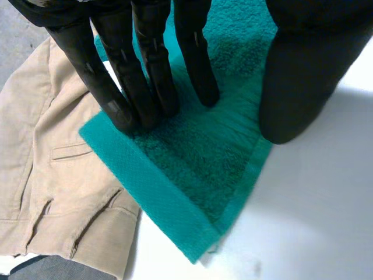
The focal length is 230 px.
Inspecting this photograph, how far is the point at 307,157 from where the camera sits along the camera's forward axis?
11.7 cm

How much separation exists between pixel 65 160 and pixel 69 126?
0.128 feet

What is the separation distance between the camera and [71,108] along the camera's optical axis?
0.853 ft

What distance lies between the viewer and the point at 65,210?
0.690 feet

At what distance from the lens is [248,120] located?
0.133m

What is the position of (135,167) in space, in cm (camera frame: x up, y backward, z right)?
(-1.4, -12.8, -2.9)

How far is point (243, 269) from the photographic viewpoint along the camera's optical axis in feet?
0.370

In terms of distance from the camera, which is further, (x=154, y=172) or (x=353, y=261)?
(x=154, y=172)

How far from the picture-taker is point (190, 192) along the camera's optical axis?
0.124 metres

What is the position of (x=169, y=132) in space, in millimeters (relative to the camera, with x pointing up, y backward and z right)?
(5, -135, -10)

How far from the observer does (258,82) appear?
0.455ft

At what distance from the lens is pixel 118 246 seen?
0.465ft

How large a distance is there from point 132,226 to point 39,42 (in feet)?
1.664

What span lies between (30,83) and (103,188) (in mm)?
206

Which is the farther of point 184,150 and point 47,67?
point 47,67

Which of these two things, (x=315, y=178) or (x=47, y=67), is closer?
(x=315, y=178)

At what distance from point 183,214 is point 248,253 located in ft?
0.123
